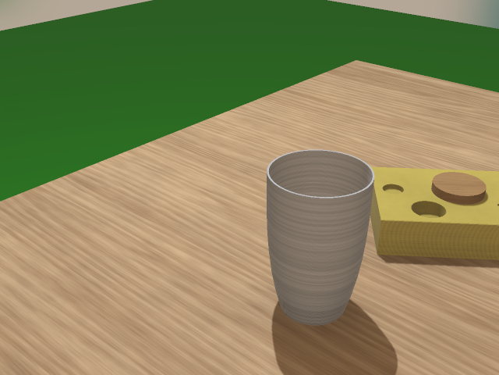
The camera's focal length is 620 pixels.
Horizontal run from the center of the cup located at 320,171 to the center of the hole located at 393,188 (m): 0.152
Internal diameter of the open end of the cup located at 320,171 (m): 0.073
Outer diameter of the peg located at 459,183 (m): 0.048
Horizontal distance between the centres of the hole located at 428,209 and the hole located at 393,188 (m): 0.045
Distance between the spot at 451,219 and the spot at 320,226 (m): 0.177
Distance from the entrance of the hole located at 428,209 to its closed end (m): 0.012
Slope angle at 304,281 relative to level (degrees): 83
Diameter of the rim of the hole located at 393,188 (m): 0.020
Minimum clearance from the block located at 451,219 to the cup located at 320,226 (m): 0.060
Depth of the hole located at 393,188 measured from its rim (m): 0.005
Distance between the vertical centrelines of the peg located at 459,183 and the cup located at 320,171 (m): 0.188
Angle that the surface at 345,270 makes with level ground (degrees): 85
